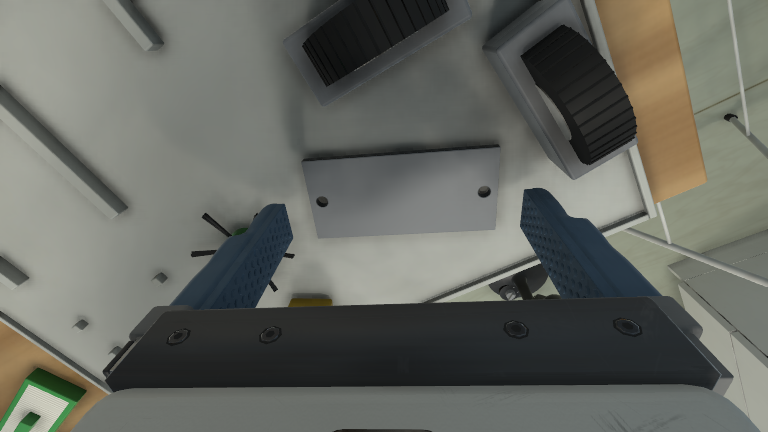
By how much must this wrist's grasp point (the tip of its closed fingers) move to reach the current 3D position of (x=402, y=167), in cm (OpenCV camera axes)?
(0.1, -2.4, 1.3)

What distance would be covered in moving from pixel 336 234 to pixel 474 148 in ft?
0.29

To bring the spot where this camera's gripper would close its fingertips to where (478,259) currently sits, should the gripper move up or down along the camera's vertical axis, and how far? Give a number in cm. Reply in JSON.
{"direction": "down", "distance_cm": 2.7}

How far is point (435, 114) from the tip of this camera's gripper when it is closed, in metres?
0.05

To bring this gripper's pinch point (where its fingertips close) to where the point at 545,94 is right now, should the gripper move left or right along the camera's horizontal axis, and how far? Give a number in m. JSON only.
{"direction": "right", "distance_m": 0.051}

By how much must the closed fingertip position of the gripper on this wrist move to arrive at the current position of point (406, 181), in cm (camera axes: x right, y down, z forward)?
(0.3, -1.8, 1.7)

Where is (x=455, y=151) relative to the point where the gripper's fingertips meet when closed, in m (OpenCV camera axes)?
(0.027, -0.032, 0.007)

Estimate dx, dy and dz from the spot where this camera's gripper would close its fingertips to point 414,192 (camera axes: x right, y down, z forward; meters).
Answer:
(0.008, -0.012, 0.019)

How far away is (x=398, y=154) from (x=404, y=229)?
1.75 inches

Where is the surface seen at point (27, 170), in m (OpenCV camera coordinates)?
(-0.206, -0.026, 0.197)

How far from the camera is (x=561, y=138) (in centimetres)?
14.0

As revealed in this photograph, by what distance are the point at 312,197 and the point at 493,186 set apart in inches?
3.84

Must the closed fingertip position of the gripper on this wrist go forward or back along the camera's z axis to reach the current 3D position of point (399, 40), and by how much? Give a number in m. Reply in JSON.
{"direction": "back", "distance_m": 0.057}

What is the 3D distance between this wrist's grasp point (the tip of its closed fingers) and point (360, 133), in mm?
48

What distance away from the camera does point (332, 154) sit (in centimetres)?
18.1

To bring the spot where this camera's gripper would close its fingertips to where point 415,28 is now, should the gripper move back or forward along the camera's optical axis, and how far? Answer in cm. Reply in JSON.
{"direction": "back", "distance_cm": 5.7}

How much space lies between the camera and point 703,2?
2.604 feet

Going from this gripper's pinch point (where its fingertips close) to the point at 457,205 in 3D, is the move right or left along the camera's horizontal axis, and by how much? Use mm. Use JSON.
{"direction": "right", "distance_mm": 31}

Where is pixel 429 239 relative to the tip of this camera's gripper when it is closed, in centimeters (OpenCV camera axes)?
(1.8, 1.5, 3.9)

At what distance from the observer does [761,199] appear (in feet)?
3.31
